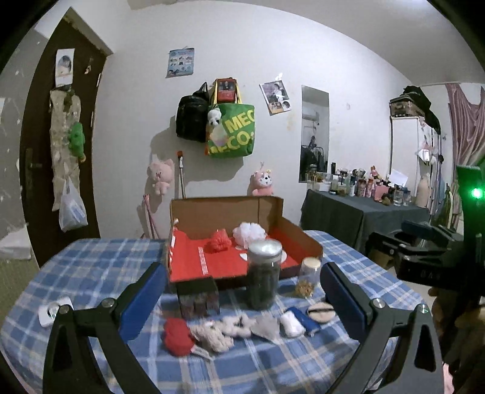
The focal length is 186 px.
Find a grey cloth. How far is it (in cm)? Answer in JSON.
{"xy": [267, 327], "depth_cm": 24.7}
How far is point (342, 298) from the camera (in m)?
0.077
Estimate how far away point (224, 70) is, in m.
1.139
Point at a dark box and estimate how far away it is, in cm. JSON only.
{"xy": [197, 295], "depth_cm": 26.2}
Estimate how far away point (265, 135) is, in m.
1.350
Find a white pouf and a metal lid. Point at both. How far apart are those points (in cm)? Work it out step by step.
White pouf: pixel (250, 232), depth ~ 53.3 cm
Metal lid: pixel (265, 247), depth ~ 29.5 cm
Offset in the image plane ~ 1.4 cm
Depth offset = 53.3 - 29.5 = 23.8 cm
Distance = sqrt(offset in the image plane**2 + depth offset**2) = sqrt(1.4**2 + 23.8**2) = 23.8 cm
